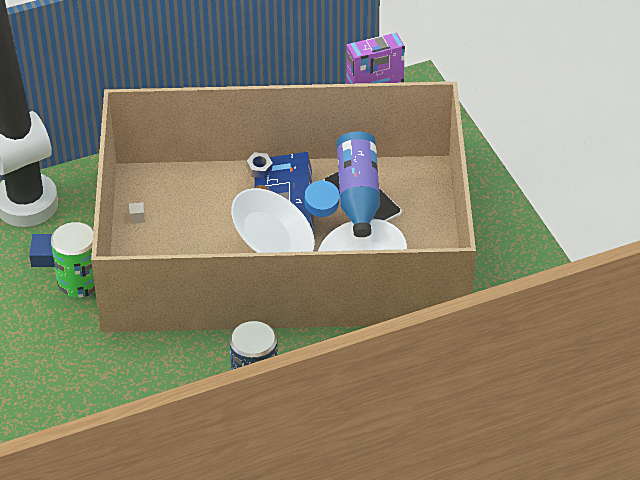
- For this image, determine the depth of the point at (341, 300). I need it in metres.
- Estimated at 3.14 m.
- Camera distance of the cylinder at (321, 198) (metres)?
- Depth: 3.27 m.
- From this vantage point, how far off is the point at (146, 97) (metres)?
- That's 3.34 m.
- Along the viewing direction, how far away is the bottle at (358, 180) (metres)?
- Estimated at 3.25 m.
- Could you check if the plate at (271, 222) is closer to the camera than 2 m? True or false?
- false
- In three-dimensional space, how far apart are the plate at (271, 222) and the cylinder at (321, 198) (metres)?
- It's about 0.10 m.
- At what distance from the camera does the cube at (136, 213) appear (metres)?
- Around 3.33 m.
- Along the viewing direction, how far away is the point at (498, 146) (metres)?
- I'd say 4.60 m.
